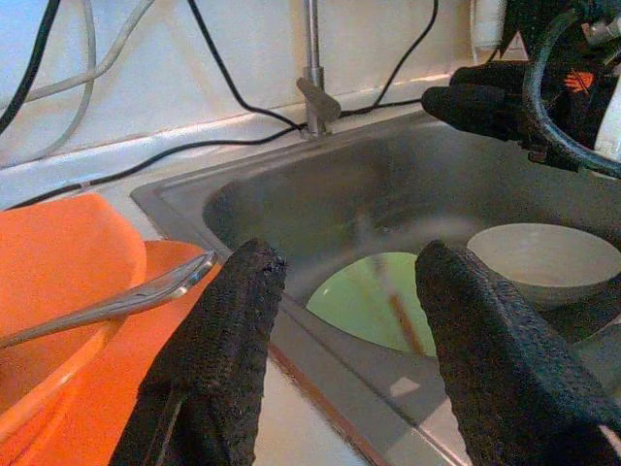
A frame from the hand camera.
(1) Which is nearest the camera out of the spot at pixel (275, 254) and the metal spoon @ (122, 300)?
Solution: The spot at pixel (275, 254).
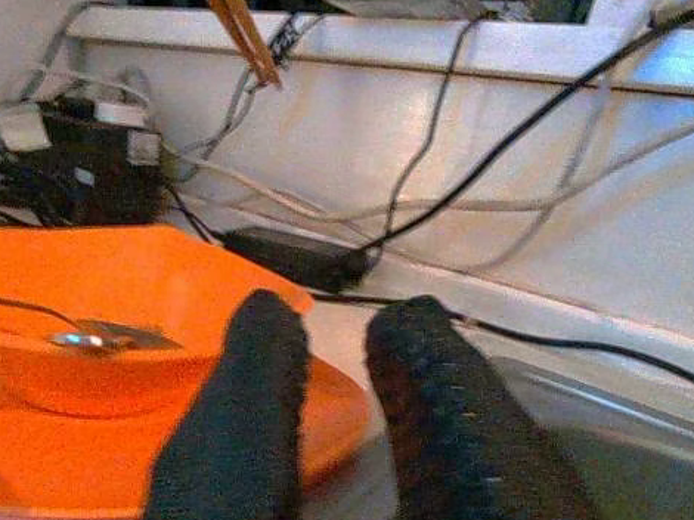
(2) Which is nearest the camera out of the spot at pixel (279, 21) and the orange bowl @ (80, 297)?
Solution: The orange bowl @ (80, 297).
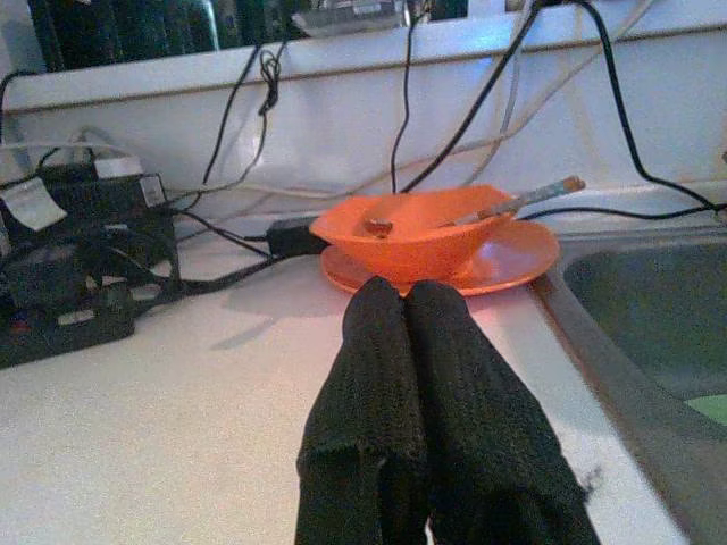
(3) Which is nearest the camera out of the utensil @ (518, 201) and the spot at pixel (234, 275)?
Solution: The utensil @ (518, 201).
